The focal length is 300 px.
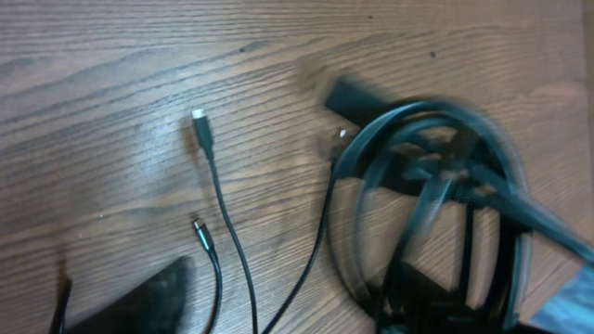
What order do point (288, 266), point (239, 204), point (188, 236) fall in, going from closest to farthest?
point (188, 236) → point (239, 204) → point (288, 266)

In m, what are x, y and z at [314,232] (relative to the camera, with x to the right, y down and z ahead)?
(0.018, 0.071, 0.332)

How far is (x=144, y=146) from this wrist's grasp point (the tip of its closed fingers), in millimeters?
204

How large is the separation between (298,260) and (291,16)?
255 mm

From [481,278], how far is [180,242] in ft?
1.552

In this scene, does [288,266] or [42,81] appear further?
[288,266]

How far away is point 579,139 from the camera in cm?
65.1

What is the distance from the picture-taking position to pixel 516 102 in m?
0.523

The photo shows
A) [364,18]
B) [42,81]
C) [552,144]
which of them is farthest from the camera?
[552,144]

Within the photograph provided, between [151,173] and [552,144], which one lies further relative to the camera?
[552,144]

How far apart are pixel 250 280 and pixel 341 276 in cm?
11.3

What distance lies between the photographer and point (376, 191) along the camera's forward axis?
0.371 m

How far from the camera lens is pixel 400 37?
38.4 cm

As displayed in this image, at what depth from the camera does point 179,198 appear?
263 millimetres

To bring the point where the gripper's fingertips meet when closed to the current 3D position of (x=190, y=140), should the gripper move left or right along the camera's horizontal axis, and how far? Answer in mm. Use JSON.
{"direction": "left", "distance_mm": 93}

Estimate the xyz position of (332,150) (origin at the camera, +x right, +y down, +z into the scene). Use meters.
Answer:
(0.039, -0.019, 0.340)

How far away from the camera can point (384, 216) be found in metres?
0.381

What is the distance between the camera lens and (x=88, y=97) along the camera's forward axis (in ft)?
0.749

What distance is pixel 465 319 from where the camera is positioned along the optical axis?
0.062 m

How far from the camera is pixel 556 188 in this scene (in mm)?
608

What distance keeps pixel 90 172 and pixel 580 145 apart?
0.887 meters

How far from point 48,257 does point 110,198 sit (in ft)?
0.189

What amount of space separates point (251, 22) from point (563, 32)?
26.23 inches

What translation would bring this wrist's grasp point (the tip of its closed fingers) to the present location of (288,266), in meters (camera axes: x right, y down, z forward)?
(-0.009, 0.071, 0.222)

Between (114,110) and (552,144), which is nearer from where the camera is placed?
(114,110)

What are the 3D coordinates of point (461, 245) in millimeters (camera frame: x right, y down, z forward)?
(251, 120, 460)

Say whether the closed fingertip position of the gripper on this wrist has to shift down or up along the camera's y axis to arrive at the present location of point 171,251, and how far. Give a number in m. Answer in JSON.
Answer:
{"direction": "down", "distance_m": 0.040}
